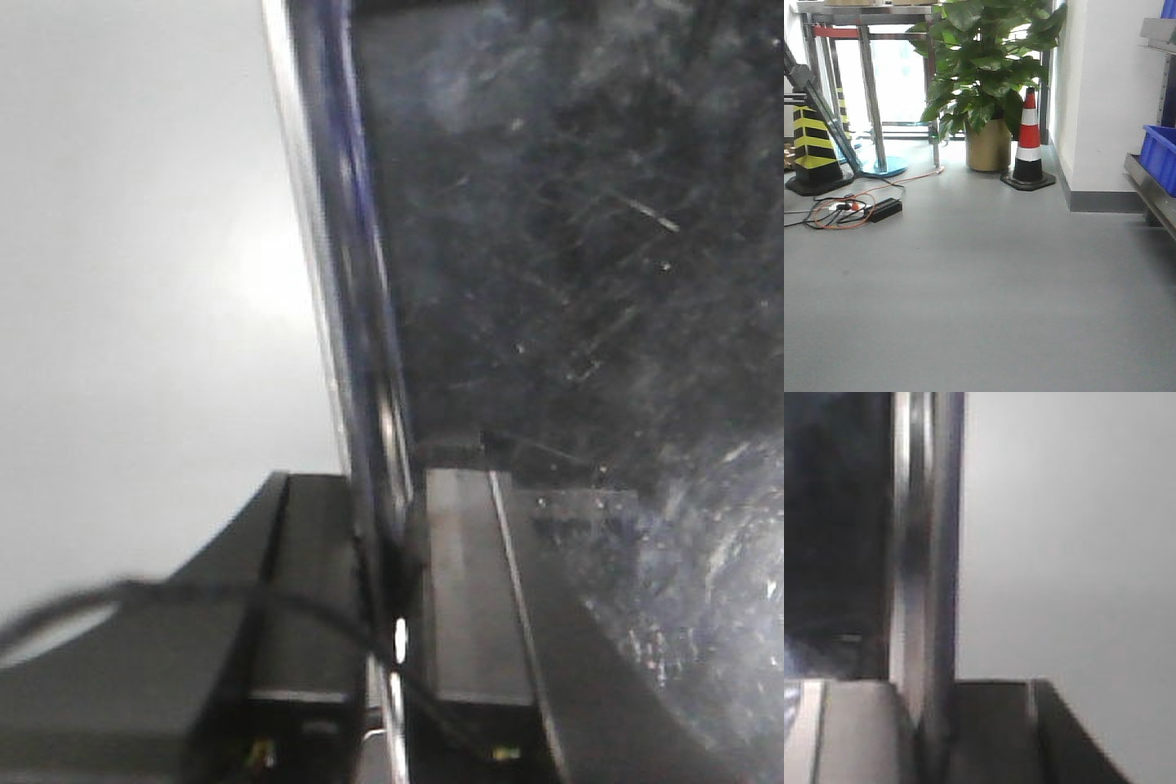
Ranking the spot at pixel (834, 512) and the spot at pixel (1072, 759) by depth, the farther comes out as the spot at pixel (834, 512).
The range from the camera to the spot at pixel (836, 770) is 3.7 inches.
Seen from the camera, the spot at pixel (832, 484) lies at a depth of 6.2 inches.
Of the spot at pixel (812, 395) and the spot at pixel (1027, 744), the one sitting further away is the spot at pixel (812, 395).
